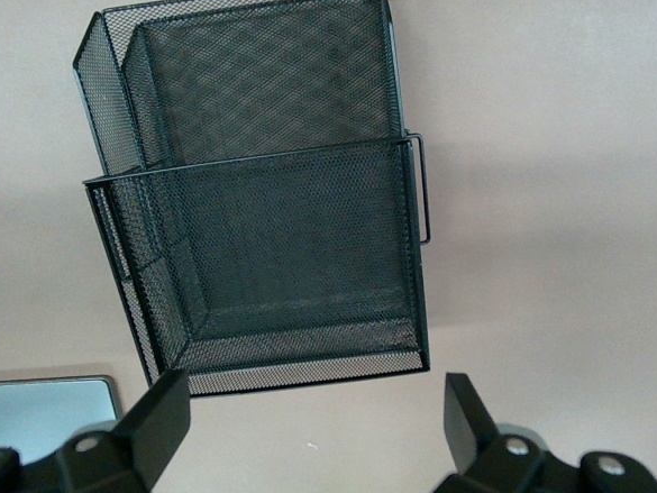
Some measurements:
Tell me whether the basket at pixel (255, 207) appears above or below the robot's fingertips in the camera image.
Above
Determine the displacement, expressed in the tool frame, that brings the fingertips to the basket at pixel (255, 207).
Left: 9.0 cm, then up: 4.3 cm, then forward: 32.1 cm
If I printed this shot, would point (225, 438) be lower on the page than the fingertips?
Yes
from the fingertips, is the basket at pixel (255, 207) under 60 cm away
Yes
